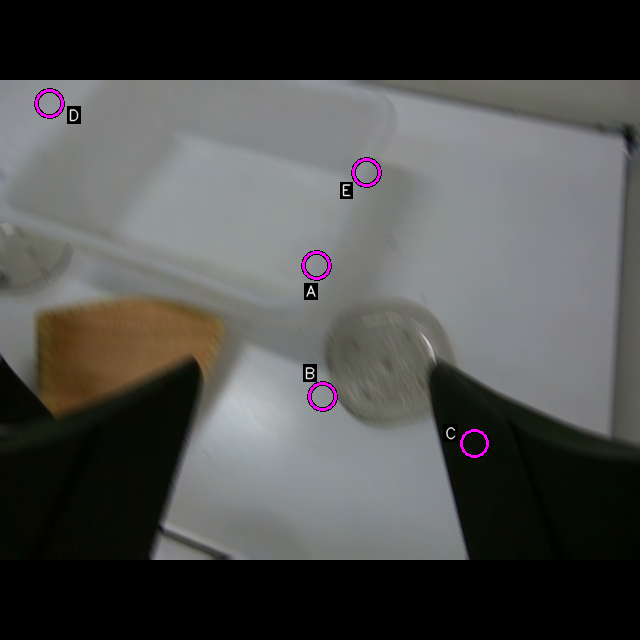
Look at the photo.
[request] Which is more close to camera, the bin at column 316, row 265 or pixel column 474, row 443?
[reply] Pixel column 474, row 443
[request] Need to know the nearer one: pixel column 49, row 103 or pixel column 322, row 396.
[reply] Pixel column 322, row 396
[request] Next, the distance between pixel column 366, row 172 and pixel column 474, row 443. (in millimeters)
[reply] 373 millimeters
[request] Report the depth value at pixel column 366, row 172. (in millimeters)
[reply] 423 millimeters
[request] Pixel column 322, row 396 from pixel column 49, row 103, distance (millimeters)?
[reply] 686 millimeters
